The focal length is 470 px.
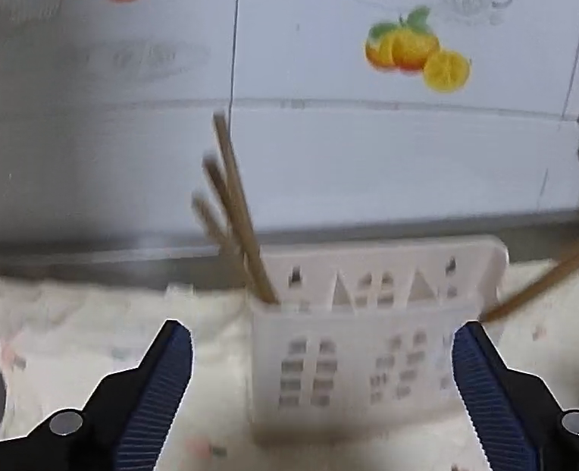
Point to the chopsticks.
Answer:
(239,211)

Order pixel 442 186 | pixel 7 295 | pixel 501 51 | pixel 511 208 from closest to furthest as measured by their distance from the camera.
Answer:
pixel 7 295 → pixel 501 51 → pixel 442 186 → pixel 511 208

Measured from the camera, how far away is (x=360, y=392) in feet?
1.03

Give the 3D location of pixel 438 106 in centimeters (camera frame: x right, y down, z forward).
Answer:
(12.5, -10.8, 36.9)

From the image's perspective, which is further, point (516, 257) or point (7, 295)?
point (516, 257)

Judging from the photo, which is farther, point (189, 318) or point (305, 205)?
point (305, 205)

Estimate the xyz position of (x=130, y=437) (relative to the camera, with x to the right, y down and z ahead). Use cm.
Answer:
(-3.0, 3.8, 7.8)

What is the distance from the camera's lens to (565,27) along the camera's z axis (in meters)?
0.35

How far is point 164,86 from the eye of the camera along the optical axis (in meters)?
0.31

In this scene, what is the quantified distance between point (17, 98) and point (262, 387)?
0.27 m

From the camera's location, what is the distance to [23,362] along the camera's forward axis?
0.34m

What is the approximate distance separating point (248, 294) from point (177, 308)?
0.11 meters

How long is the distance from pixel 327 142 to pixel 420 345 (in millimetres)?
172

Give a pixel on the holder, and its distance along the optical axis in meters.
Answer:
(364, 363), 0.294 meters

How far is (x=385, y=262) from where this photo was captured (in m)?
0.33

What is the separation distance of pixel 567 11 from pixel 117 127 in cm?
40.6

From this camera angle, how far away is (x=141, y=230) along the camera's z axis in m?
0.37

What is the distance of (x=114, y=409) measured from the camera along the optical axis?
0.08 meters

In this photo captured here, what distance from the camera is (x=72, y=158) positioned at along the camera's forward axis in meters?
0.32
